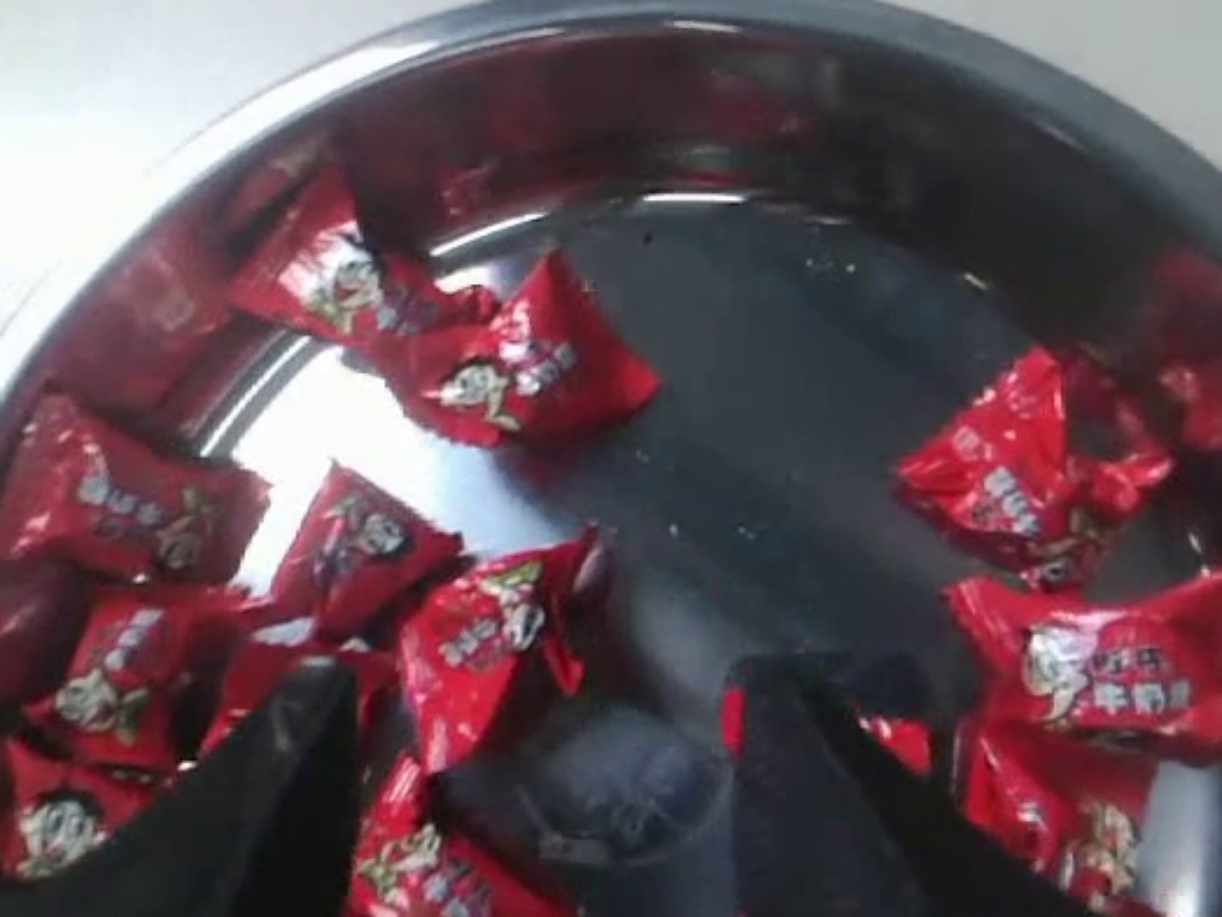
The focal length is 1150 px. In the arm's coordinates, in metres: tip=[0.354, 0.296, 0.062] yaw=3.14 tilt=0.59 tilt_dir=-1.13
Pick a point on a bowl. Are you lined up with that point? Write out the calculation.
Bowl: at (833, 204)
Where the gripper would land: (667, 705)
Error right in the picture ≈ 0.029 m
Error up in the picture ≈ 0.084 m
Picture right, in the arm's axes = (cos(yaw), sin(yaw)) = (cos(3.14), sin(3.14)) = (-1.000, 0.002)
Picture up, in the arm's axes = (-sin(yaw), cos(yaw)) = (-0.002, -1.000)
Move = error right × picture right + error up × picture up = 0.029 × (-1.000, 0.002) + 0.084 × (-0.002, -1.000) = (-0.029, -0.084) m
New position = tip + move = (0.354, 0.296) + (-0.029, -0.084) = (0.325, 0.212) m
Length of the move = √((-0.029)² + (-0.084)²) = 0.089 m
Lined up (within 0.02 m)? 0.089 ≥ 0.02, so no
